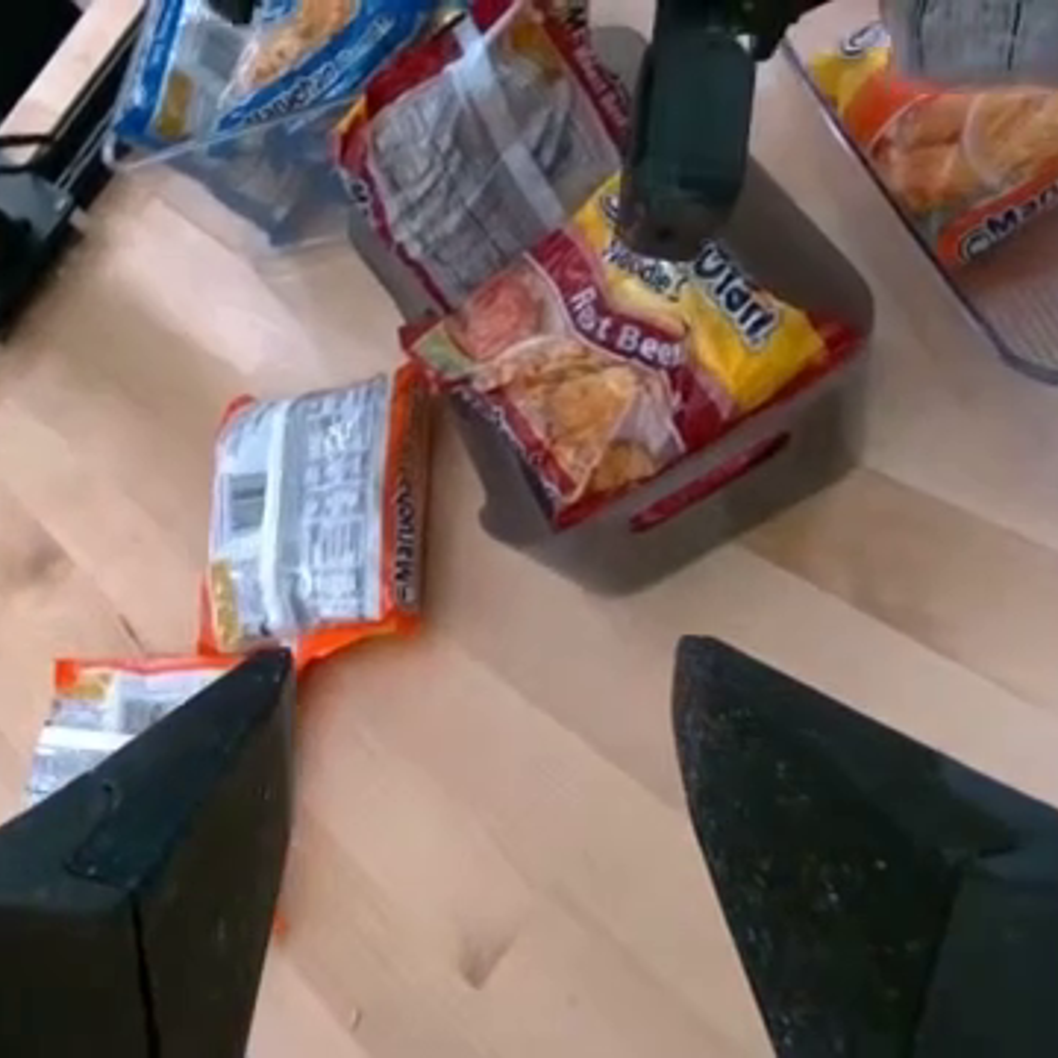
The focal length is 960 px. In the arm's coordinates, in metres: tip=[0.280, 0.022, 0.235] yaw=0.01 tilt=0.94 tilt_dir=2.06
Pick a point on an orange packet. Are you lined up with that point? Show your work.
Orange packet: pixel (1000, 133)
Where the gripper would land, going straight down: (858, 870)
Gap right in the picture ~ 0.097 m
Gap up in the picture ~ 0.241 m
Picture right, in the arm's axes = (cos(yaw), sin(yaw)) = (cos(0.01), sin(0.01)) = (1.000, 0.010)
Picture up, in the arm's axes = (-sin(yaw), cos(yaw)) = (-0.010, 1.000)
Move = gap right * picture right + gap up * picture up = 0.097 * (1.000, 0.010) + 0.241 * (-0.010, 1.000) = (0.095, 0.242) m
Goal = tip + move = (0.280, 0.022) + (0.095, 0.242) = (0.375, 0.264) m
Length of the move = sqrt(0.095**2 + 0.242**2) = 0.260 m
Lined up (within 0.02 m)? 0.260 >= 0.02, so no
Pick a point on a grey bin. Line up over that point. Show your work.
Grey bin: pixel (794, 412)
Where the gripper would land, going straight down: (858, 870)
Gap right in the picture ~ 0.016 m (measured in the arm's xy plane; from this camera angle, the point appears left of the landing spot)
Gap up in the picture ~ 0.128 m
Picture right, in the arm's axes = (cos(yaw), sin(yaw)) = (cos(0.01), sin(0.01)) = (1.000, 0.010)
Picture up, in the arm's axes = (-sin(yaw), cos(yaw)) = (-0.010, 1.000)
Move = gap right * picture right + gap up * picture up = 0.016 * (1.000, 0.010) + 0.128 * (-0.010, 1.000) = (0.015, 0.128) m
Goal = tip + move = (0.280, 0.022) + (0.015, 0.128) = (0.295, 0.150) m
Length of the move = sqrt(0.015**2 + 0.128**2) = 0.129 m
Lined up already (within 0.02 m)? 0.129 >= 0.02, so no
